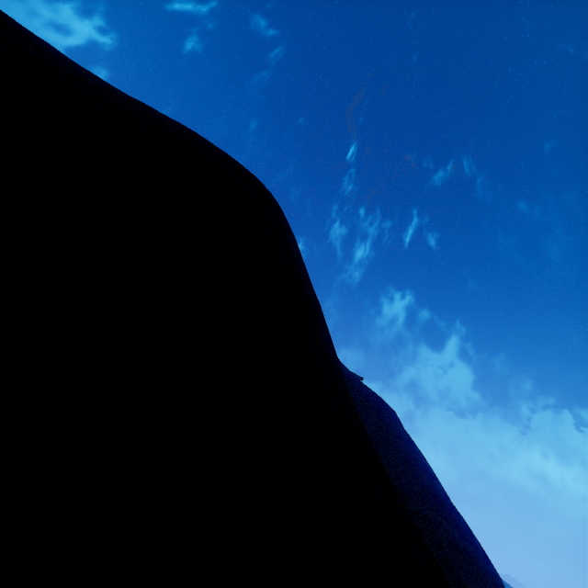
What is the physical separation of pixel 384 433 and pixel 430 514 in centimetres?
476

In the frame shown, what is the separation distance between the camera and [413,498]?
1526 cm

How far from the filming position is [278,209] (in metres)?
3.02

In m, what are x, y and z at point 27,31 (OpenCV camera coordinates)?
(-1.84, -1.81, 2.03)

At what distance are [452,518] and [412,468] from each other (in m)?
2.82

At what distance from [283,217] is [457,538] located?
1734 centimetres

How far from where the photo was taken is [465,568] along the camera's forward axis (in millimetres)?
12297

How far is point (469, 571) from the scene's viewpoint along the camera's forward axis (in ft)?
40.3

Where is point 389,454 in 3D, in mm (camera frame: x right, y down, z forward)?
(5559, 9373, 17188)

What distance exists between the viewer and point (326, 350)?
7.19 feet

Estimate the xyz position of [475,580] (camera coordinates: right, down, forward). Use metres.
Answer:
(7.50, 11.83, 12.15)

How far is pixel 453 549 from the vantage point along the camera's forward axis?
12609 mm

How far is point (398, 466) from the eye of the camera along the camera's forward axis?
55.2 feet

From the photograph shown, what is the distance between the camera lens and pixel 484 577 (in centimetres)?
1277

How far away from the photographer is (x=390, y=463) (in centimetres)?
1666
